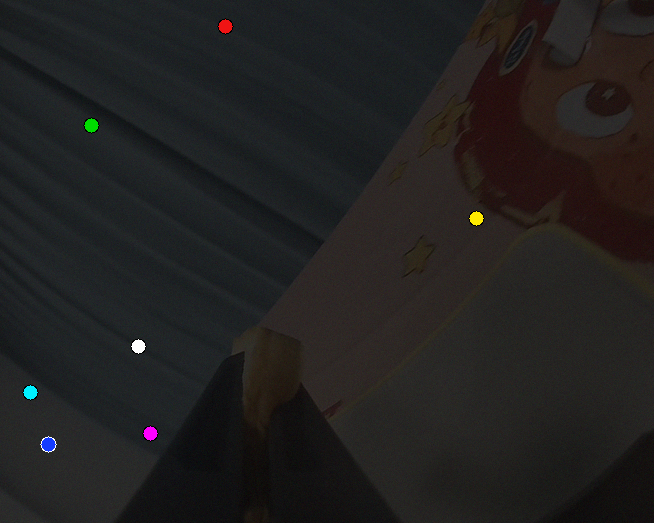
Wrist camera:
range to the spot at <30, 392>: 1.9 m
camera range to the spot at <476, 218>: 0.2 m
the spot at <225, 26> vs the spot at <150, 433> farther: the spot at <150, 433>
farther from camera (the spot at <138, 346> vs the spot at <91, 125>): the spot at <138, 346>
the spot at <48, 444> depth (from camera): 1.8 m
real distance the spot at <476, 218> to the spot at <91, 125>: 1.2 m
